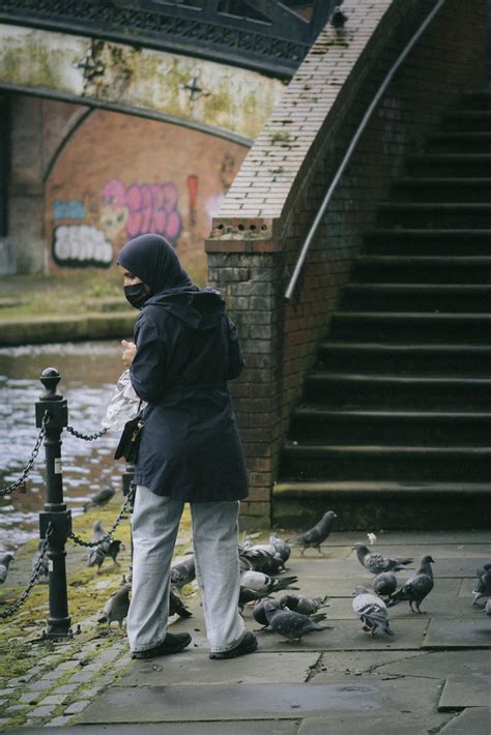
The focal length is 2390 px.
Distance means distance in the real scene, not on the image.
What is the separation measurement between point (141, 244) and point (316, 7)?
49.3 ft

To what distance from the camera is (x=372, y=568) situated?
1287 centimetres

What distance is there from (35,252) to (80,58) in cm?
3475

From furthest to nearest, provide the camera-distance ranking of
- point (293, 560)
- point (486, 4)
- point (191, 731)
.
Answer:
point (486, 4), point (293, 560), point (191, 731)

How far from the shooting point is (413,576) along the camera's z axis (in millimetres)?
11825

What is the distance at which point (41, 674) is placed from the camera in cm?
1097

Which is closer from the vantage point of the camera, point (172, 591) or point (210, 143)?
point (172, 591)

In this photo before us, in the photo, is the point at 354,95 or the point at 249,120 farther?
the point at 249,120

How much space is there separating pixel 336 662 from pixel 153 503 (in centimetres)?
107

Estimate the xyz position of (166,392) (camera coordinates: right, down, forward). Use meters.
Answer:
(-0.35, 0.11, 10.46)

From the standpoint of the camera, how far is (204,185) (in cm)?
6028

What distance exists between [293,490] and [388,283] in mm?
3928

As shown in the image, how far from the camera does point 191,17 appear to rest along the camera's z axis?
26.4 metres

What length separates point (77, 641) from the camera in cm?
1233

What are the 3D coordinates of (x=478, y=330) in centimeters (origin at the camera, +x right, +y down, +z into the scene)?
(173, -27, 1779)

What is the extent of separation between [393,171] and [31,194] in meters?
41.6

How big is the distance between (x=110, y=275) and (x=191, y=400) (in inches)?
2062

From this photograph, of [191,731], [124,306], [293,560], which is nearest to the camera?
[191,731]

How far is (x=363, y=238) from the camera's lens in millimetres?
19639

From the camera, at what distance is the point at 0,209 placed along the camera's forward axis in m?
61.6

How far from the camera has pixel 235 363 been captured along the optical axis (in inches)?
422

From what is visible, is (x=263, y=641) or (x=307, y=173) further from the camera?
(x=307, y=173)

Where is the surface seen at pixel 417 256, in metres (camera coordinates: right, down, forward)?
(1.39, -0.90, 19.27)
